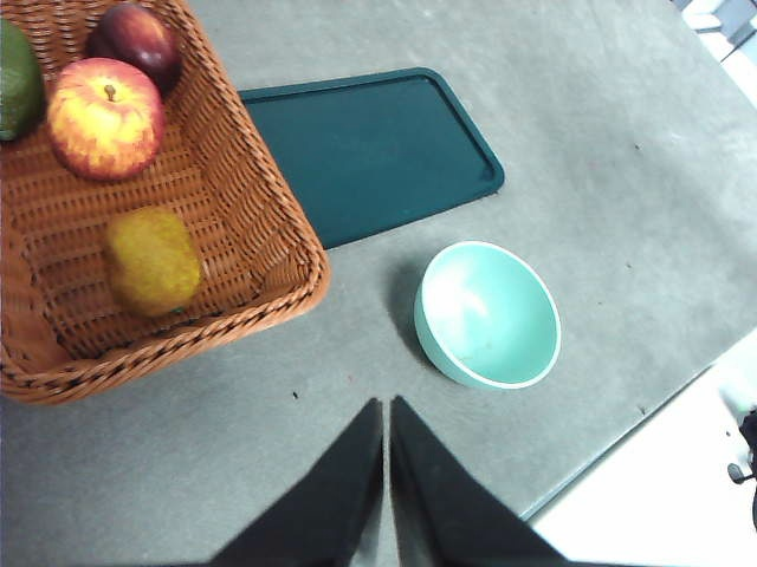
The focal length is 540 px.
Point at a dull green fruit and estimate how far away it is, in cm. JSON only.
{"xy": [18, 80], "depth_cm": 33.7}
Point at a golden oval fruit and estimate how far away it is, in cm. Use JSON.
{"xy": [151, 261], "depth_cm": 32.0}
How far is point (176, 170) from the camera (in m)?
0.409
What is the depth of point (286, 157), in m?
0.461
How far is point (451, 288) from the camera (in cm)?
46.4
